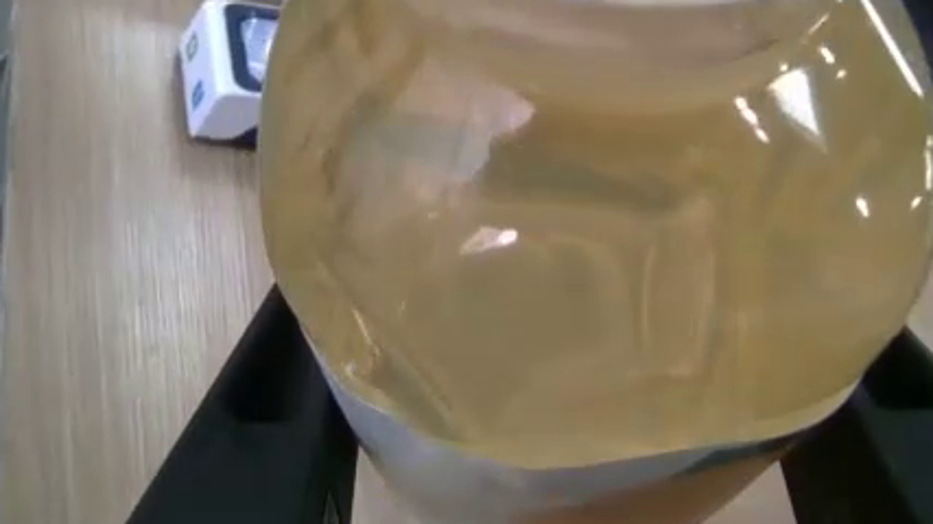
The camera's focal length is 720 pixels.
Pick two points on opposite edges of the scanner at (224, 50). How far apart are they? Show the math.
Physical span: about 10.6 cm
Edges: (210, 141), (233, 1)
Span in the image = sqrt((233 - 210)^2 + (141 - 1)^2) = 142 px
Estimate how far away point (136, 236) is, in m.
0.444
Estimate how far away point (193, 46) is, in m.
0.518
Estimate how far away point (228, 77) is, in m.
0.482
